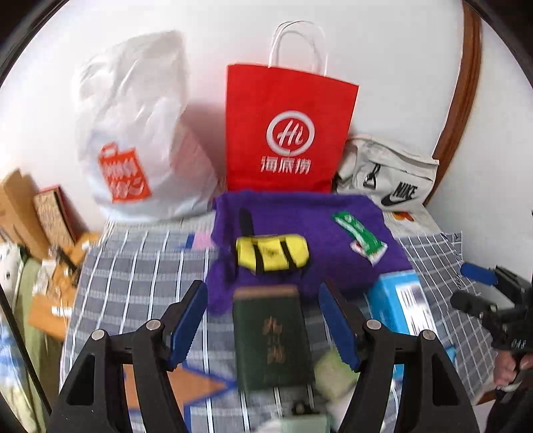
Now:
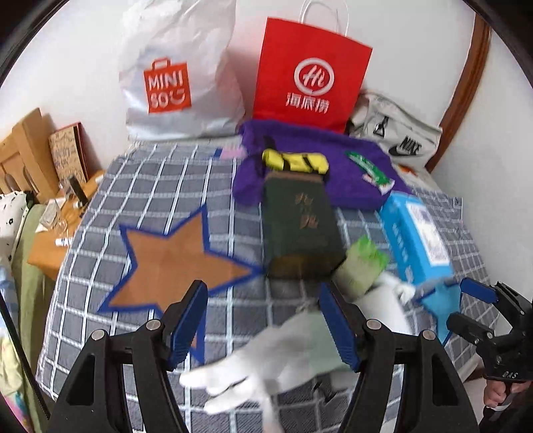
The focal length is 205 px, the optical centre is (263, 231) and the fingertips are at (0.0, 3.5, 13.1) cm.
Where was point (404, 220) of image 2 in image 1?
[391, 309]
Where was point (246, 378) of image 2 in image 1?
out of view
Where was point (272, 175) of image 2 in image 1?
[239, 294]
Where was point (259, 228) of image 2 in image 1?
[232, 339]
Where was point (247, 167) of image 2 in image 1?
[216, 275]
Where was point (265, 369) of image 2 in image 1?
out of view
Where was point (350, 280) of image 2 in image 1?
[323, 391]
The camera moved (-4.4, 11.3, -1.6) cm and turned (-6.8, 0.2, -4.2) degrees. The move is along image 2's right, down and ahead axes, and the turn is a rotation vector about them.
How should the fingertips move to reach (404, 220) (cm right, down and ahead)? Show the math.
In image 1: (391, 309)
Lens distortion: too large to triangulate
Depth: about 25.8 cm
Right of the camera: about 21.5 cm
Down from the camera: about -1.7 cm
Offset = (right, down, depth) - fingertips = (21.5, -1.7, 25.8) - (0.0, 3.5, 13.1) = (21.5, -5.2, 12.7) cm
Would the fingertips close on that exact spot? no
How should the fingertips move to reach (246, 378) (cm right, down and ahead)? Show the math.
In image 1: out of view, so can't triangulate
Depth: about 14.2 cm
Right of the camera: about -1.5 cm
Down from the camera: about 12.6 cm
Offset = (right, down, depth) - fingertips = (-1.5, 12.6, 14.2) - (0.0, 3.5, 13.1) = (-1.5, 9.1, 1.1) cm
Would the fingertips close on that exact spot? no
